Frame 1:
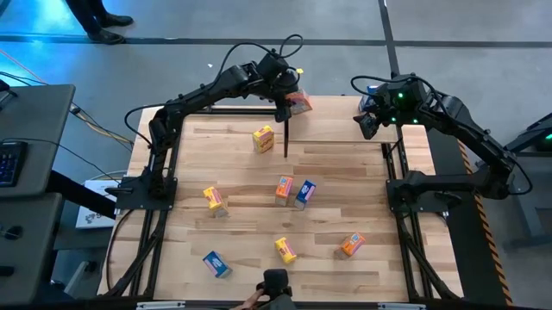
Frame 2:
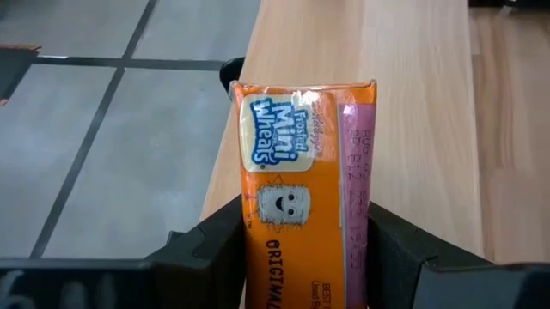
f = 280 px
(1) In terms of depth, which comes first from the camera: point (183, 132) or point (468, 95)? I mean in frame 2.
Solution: point (468, 95)
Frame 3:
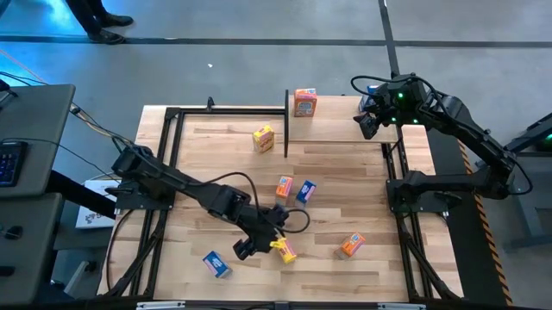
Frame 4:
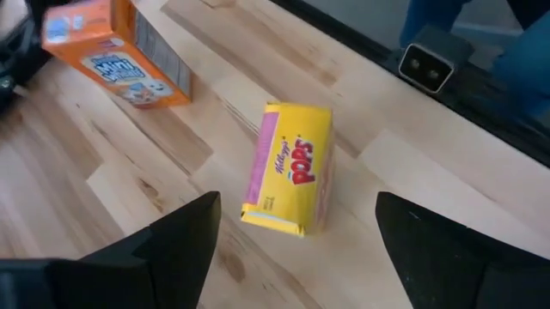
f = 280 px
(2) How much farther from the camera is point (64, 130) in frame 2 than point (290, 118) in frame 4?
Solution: 1513 millimeters
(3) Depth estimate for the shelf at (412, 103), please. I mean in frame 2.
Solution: 219 millimeters
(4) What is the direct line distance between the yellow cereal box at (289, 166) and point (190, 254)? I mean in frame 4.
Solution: 83 millimeters
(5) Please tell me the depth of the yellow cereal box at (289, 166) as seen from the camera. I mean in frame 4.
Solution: 152 millimeters
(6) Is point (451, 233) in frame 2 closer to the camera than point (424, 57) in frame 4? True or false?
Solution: true
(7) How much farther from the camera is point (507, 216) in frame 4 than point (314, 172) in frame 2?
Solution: 158 millimeters
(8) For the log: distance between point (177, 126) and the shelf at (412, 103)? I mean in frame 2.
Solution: 1460 millimeters
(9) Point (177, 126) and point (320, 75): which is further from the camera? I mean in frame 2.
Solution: point (177, 126)
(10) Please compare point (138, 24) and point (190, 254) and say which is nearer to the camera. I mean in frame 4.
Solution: point (190, 254)
